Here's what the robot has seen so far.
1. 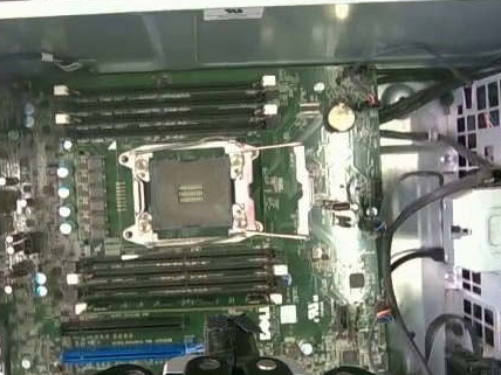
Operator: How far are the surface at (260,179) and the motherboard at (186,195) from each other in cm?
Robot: Approximately 5.6 cm.
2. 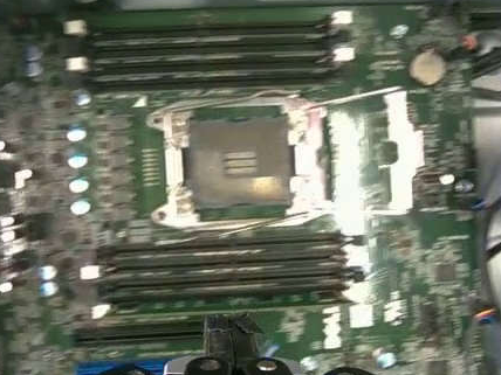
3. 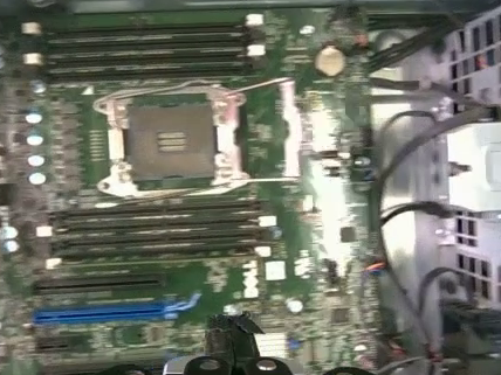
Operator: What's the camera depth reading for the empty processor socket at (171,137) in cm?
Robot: 31.5 cm or so.
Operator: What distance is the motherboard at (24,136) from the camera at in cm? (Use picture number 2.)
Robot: It's 25.3 cm away.
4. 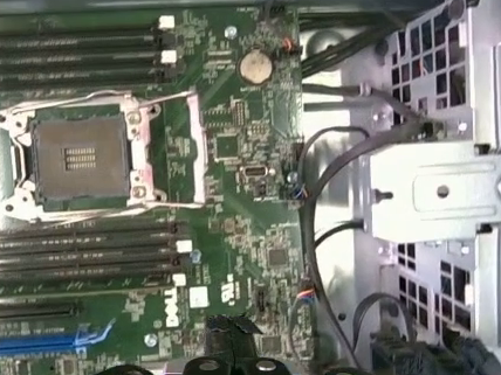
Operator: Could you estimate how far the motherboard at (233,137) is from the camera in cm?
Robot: I'd estimate 29.6 cm.
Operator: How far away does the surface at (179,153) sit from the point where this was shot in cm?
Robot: Approximately 29.0 cm.
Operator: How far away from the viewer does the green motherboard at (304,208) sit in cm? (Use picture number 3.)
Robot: Maybe 33.1 cm.
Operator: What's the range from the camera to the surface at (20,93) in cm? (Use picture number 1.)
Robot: Around 32.4 cm.
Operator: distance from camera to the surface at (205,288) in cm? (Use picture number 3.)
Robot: That's 32.3 cm.
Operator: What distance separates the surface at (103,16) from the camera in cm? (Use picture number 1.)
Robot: It's 19.1 cm away.
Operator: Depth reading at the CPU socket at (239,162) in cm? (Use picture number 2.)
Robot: Somewhere near 26.8 cm.
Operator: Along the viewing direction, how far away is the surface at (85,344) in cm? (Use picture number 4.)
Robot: About 27.7 cm from the camera.
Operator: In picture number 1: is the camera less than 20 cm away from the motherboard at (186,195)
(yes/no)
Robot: No.
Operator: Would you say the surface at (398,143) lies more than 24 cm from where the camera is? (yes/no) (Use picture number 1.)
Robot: Yes.
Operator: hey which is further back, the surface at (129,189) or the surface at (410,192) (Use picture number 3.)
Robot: It would be the surface at (410,192).
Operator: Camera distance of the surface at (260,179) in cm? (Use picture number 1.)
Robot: Around 34.4 cm.
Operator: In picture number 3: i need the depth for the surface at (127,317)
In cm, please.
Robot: Close to 31.1 cm.
